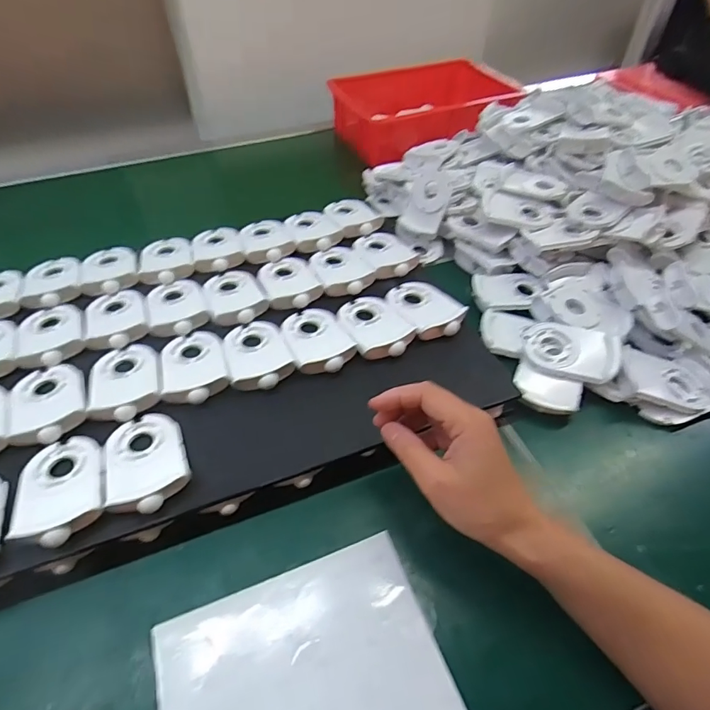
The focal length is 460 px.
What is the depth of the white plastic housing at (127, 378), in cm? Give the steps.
Endpoints: (124, 348), (124, 422)
Actual size ~ 6.6 cm
Size in pixels = 422 - 348 = 74 px
Distance from the camera = focal length * actual size / size in pixels = 460 * 6.6 / 74 = 41.0 cm
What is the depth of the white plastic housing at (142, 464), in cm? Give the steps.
Endpoints: (147, 414), (147, 514)
Actual size ~ 7.8 cm
Size in pixels = 514 - 414 = 100 px
Distance from the camera = focal length * actual size / size in pixels = 460 * 7.8 / 100 = 35.9 cm
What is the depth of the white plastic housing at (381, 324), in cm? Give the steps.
Endpoints: (344, 304), (402, 354)
Actual size ~ 7.6 cm
Size in pixels = sqrt((402 - 344)**2 + (354 - 304)**2) = 77 px
Distance from the camera = focal length * actual size / size in pixels = 460 * 7.6 / 77 = 45.4 cm
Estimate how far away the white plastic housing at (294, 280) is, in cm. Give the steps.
Endpoints: (270, 306), (320, 282)
Actual size ~ 6.1 cm
Size in pixels = sqrt((320 - 270)**2 + (306 - 282)**2) = 55 px
Distance from the camera = focal length * actual size / size in pixels = 460 * 6.1 / 55 = 51.0 cm
